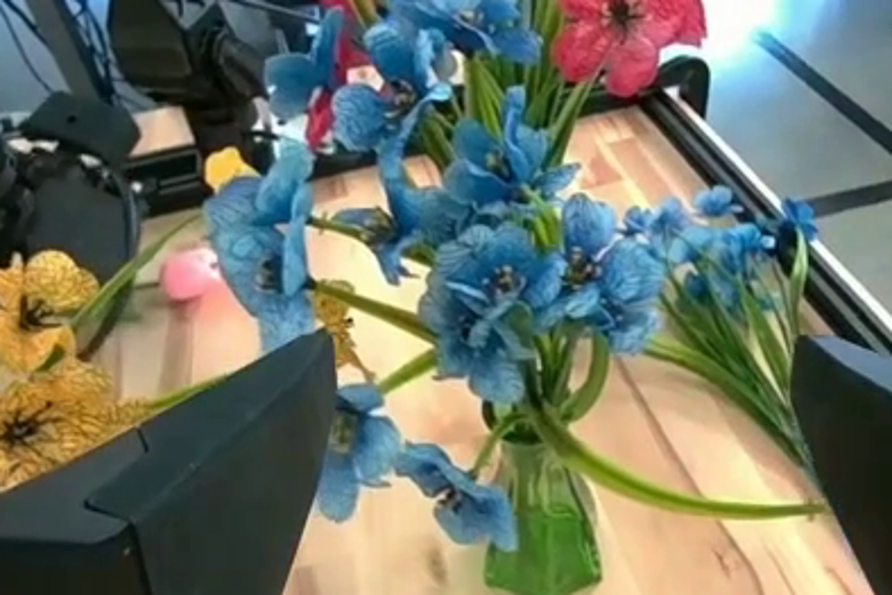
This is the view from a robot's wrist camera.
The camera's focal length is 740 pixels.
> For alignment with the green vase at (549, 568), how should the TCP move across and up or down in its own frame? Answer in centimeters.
0.7 to the right, then 20.6 down
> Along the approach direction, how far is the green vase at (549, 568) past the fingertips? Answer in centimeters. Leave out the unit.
17.2
